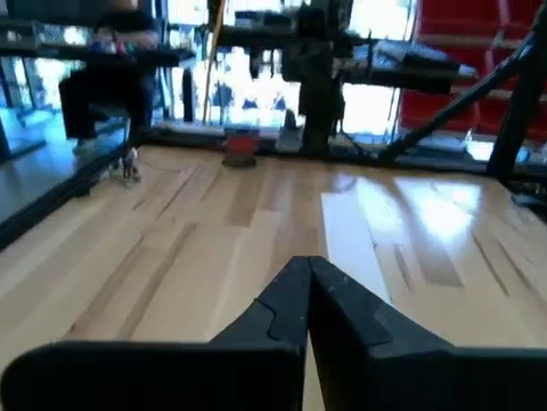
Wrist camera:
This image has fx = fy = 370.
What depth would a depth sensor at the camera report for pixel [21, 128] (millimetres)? approximately 3354 millimetres
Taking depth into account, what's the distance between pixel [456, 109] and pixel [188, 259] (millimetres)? approximately 630 millimetres
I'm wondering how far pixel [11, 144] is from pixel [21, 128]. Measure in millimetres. approximately 419 millimetres
